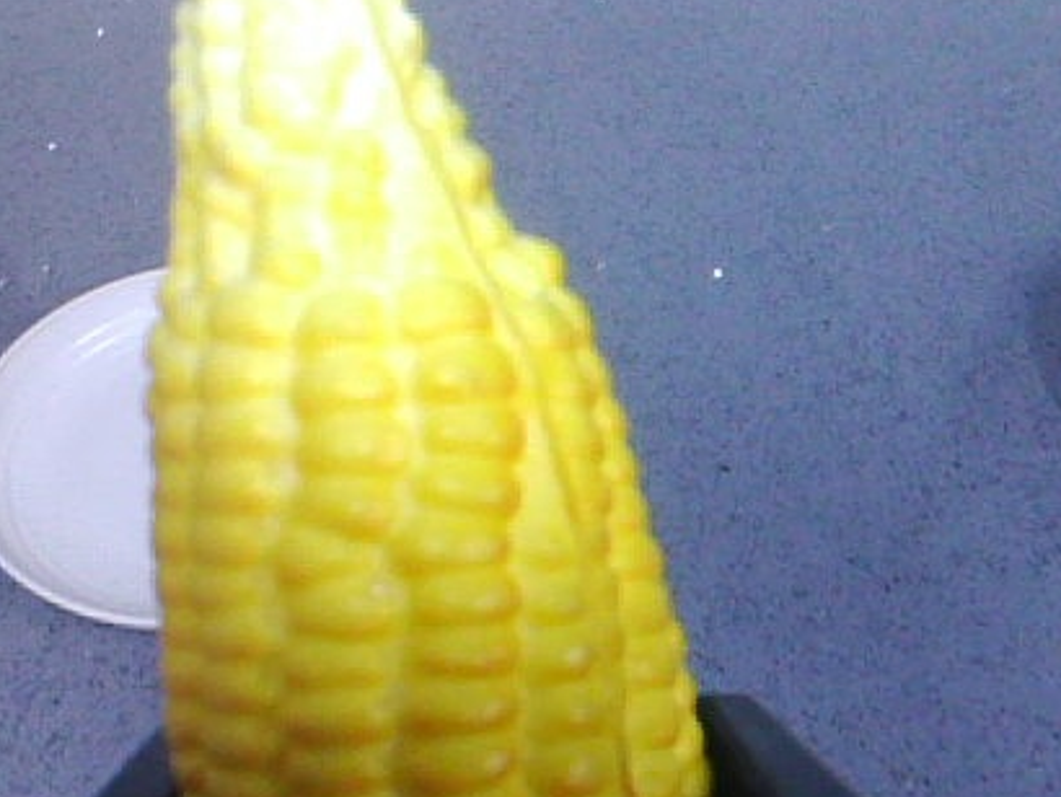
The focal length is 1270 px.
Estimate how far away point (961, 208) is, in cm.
66.9
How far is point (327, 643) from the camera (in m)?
0.091
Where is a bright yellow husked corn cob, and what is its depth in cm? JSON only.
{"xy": [438, 754], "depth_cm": 9.0}
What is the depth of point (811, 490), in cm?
55.2
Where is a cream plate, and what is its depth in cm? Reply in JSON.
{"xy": [53, 443], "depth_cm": 55.4}
